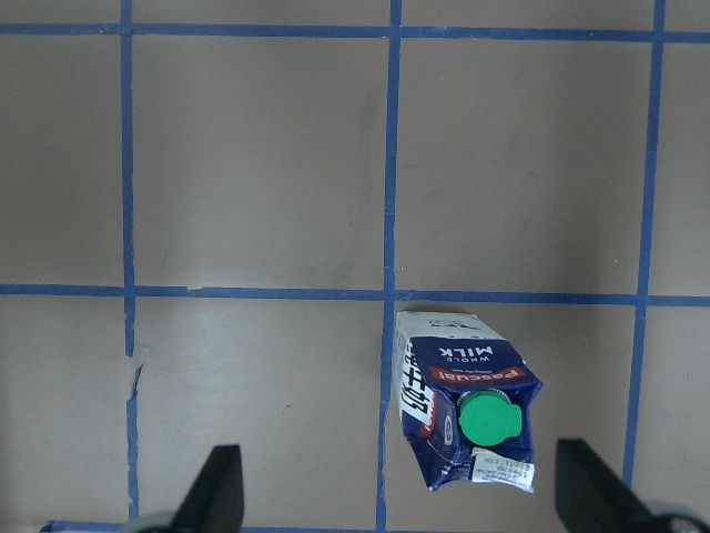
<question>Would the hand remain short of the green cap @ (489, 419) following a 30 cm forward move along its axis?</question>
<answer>no</answer>
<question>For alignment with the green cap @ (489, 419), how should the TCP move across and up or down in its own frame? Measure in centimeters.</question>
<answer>right 6.4; down 4.5</answer>
